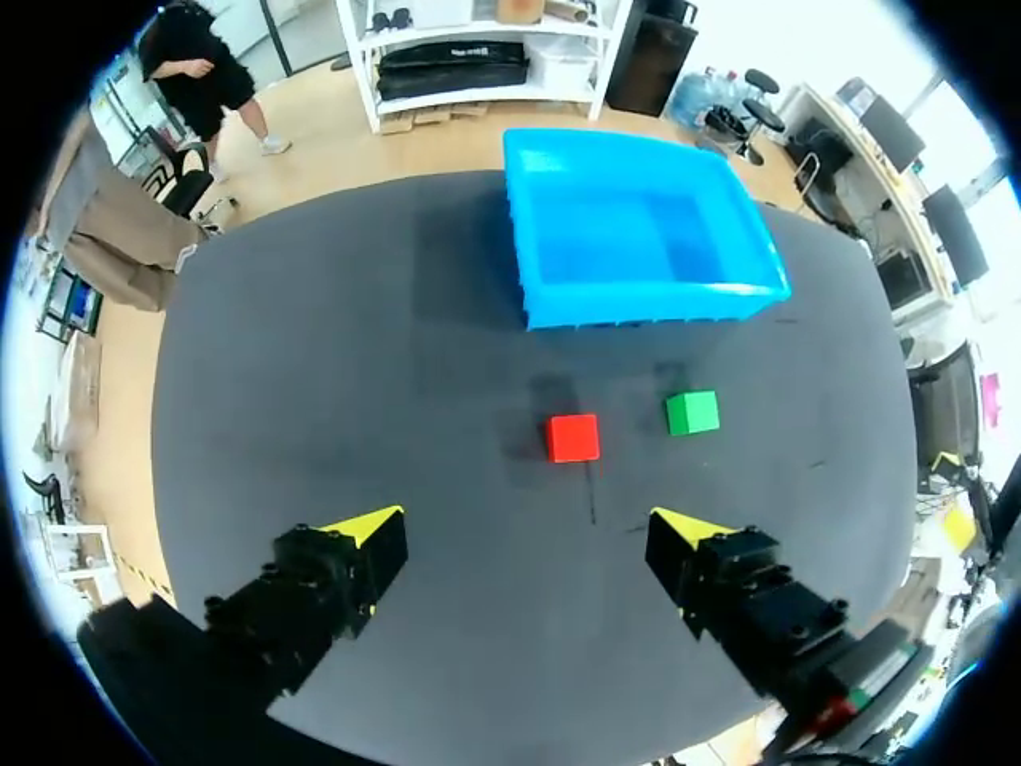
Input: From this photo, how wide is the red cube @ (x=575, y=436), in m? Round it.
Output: 0.03 m
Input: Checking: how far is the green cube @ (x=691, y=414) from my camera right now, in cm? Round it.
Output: 22 cm
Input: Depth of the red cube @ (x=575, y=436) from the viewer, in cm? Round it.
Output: 21 cm
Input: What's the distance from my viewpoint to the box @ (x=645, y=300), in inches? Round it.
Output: 8 in
